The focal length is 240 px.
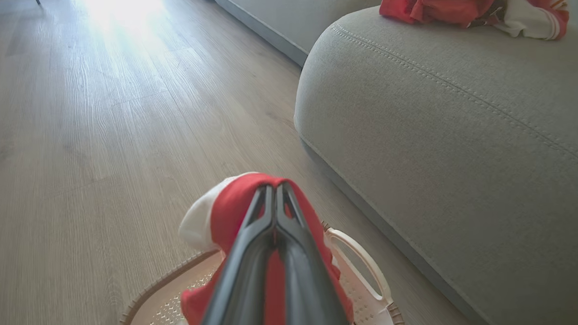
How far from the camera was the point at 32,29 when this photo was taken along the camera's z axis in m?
1.124

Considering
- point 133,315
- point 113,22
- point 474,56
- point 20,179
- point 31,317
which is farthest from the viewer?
point 113,22

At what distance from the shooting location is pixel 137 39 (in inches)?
42.77

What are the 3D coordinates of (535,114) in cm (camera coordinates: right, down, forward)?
(25.7, -5.0, 24.7)

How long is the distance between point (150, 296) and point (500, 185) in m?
0.416

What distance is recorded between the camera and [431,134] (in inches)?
11.91

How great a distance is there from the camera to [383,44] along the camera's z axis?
1.131 ft

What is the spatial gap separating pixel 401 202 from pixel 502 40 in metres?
0.254

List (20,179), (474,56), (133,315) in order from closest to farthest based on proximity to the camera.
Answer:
(133,315), (474,56), (20,179)

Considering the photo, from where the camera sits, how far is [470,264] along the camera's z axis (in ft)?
1.033

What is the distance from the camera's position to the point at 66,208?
504 millimetres

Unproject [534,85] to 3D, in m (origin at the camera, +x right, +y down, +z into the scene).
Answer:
(0.273, -0.086, 0.262)

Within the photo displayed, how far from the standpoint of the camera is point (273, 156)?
2.125 ft

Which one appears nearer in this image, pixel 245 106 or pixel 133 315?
pixel 133 315

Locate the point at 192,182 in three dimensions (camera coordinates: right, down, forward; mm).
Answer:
(-234, 47, 574)

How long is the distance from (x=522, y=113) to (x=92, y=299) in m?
0.672

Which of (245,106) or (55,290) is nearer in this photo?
(55,290)

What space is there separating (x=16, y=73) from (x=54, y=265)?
93.0 centimetres

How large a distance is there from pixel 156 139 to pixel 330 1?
2.048 feet

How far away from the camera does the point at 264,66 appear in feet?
3.194

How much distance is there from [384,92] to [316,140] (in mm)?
180

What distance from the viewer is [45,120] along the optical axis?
683 mm
